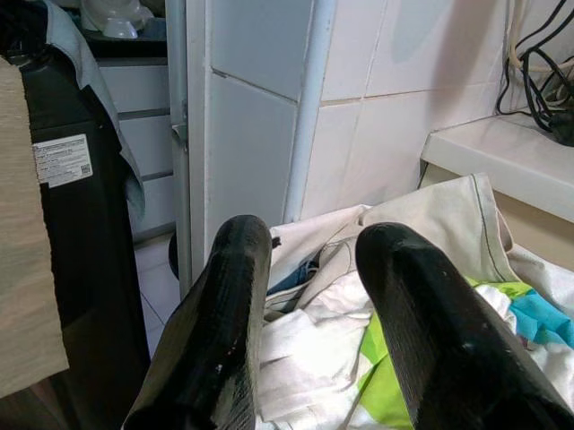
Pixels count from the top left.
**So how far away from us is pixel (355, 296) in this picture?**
28.2 cm

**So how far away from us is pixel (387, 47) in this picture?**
29.0 cm

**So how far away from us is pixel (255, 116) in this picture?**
30.5 cm

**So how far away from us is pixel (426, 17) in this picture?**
30.6 cm

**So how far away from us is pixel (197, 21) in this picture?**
31.5 cm

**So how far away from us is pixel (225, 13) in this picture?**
29.6 cm

